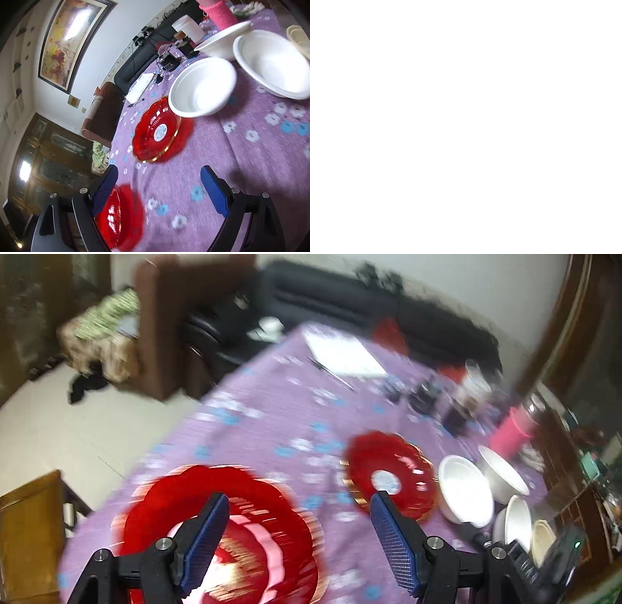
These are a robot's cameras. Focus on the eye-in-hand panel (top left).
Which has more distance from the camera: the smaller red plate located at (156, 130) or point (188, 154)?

smaller red plate located at (156, 130)

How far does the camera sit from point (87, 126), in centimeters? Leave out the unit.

120.7

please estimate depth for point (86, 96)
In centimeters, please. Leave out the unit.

198.3

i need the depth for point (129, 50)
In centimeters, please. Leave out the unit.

135.0

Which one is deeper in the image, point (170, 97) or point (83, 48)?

point (83, 48)

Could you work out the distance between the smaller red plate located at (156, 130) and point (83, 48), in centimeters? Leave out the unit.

192.7

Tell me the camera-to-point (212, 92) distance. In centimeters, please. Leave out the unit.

20.1

